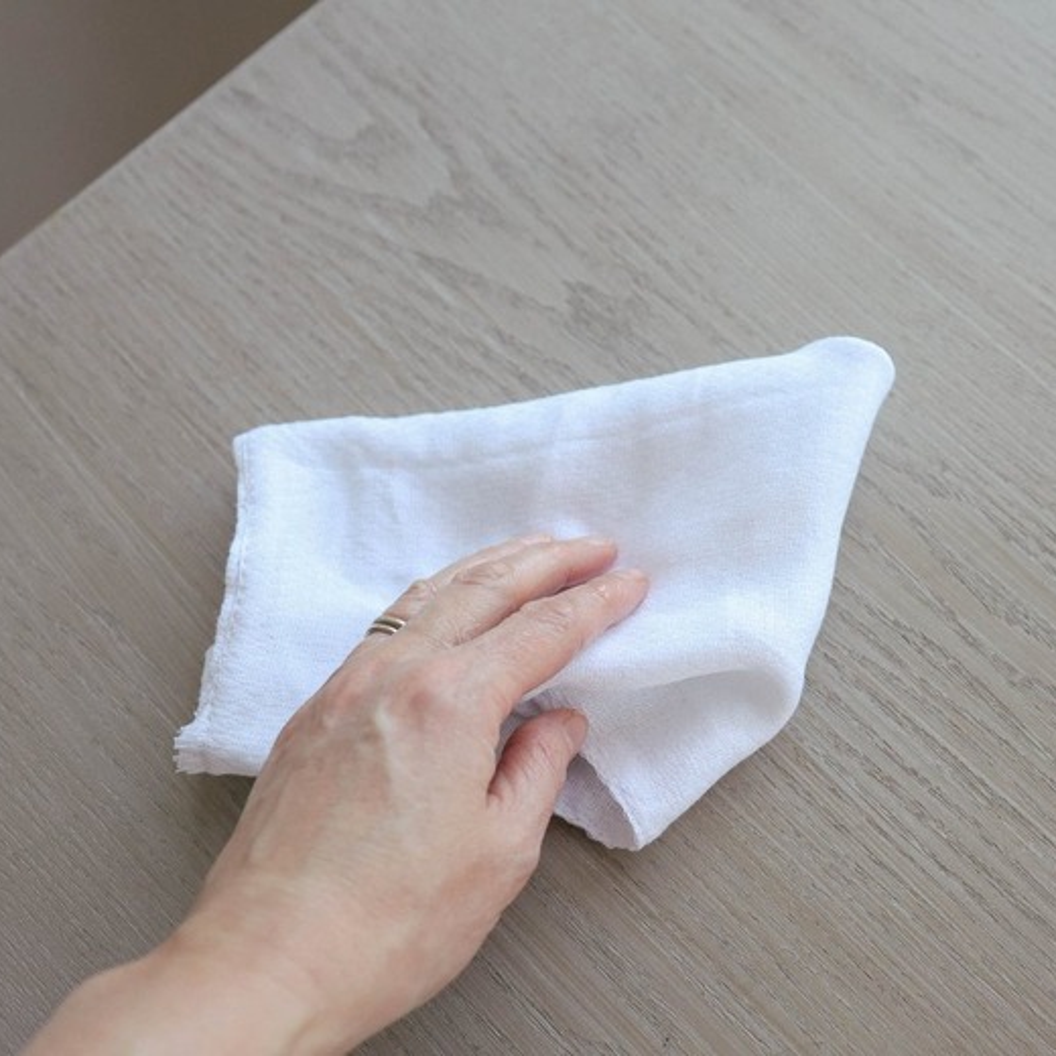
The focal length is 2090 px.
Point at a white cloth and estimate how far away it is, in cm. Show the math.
Position in the image: (567, 472)
Endpoints: (226, 606), (841, 520)
Size in the image = √((841 − 226)² + (606 − 520)²) = 621 px
Actual size ≈ 22.5 cm
Distance from the camera = focal length × actual size ÷ size in the image = 2090 × 22.5 ÷ 621 = 75.7 cm
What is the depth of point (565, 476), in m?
0.770
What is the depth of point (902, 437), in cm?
78.5
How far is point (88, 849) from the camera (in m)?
0.734
